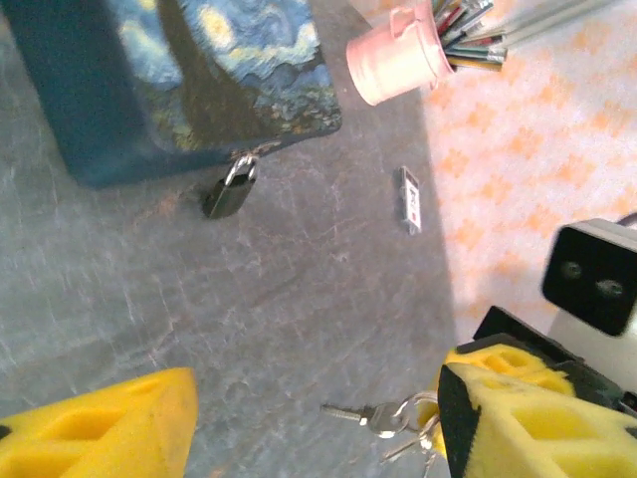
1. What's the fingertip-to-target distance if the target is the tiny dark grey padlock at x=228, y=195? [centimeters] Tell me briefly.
The tiny dark grey padlock at x=228, y=195 is 18.3 cm away.
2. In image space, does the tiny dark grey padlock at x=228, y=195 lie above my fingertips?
Yes.
